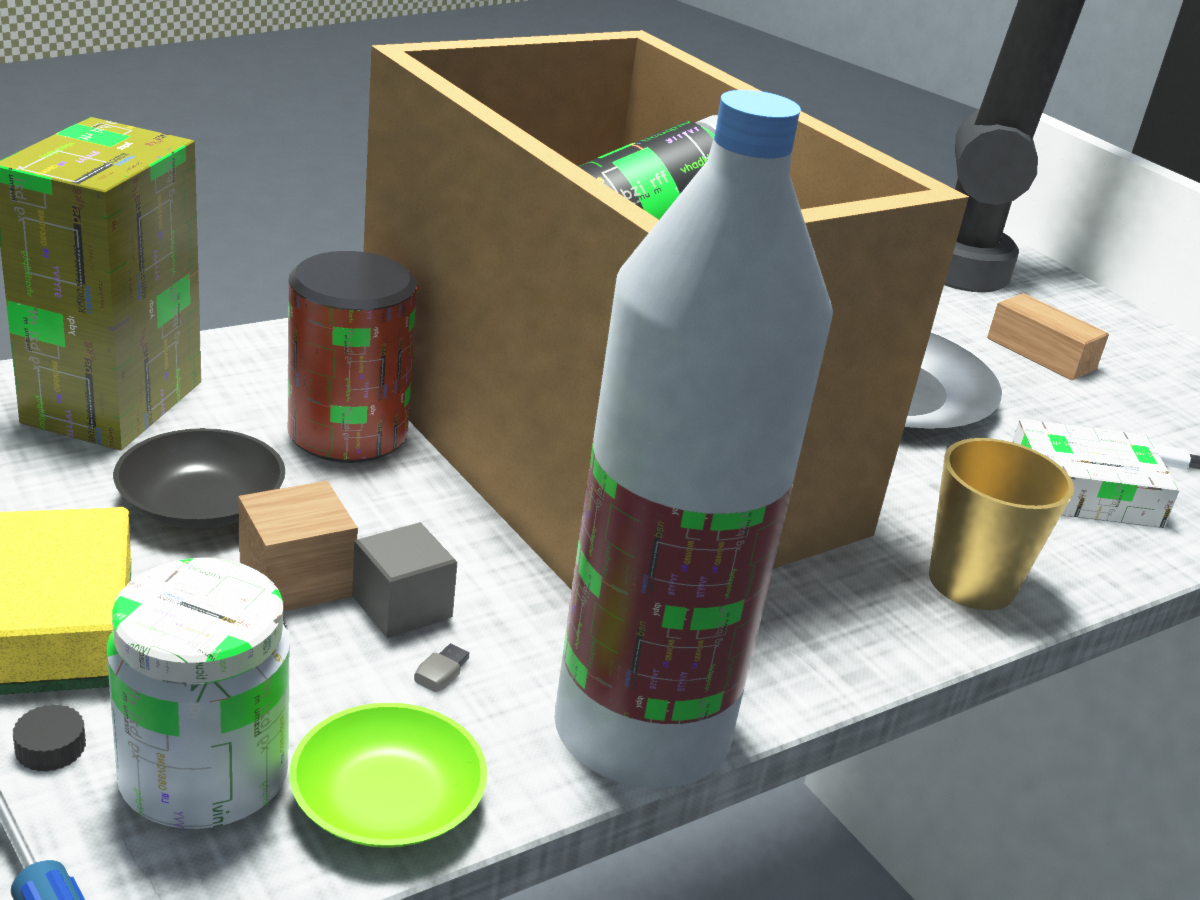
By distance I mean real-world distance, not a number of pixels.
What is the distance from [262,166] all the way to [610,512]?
2.895 m

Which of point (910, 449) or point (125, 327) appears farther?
point (910, 449)

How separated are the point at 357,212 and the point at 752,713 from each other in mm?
2585

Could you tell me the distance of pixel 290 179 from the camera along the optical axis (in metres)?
3.229

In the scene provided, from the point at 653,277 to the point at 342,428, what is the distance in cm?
34.3

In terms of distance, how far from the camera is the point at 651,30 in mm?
4756

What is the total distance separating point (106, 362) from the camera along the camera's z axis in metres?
0.792

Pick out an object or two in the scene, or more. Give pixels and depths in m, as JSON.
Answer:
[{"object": "bowl", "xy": [388, 774], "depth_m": 0.624}, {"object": "block", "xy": [404, 579], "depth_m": 0.693}]

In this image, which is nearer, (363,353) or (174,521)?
(174,521)

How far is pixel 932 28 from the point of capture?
4469mm

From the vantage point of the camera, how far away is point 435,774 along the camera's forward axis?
24.69 inches

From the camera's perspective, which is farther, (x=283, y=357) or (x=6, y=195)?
(x=283, y=357)

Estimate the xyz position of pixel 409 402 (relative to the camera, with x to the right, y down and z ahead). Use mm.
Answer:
(-118, -29, 859)

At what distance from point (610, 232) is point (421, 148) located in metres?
0.191

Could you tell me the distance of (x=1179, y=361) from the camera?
3.671 feet

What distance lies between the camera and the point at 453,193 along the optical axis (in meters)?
0.781

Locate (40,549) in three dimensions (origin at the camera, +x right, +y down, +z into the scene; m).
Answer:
(-0.272, 0.048, 0.676)

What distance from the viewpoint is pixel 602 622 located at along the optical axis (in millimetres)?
608
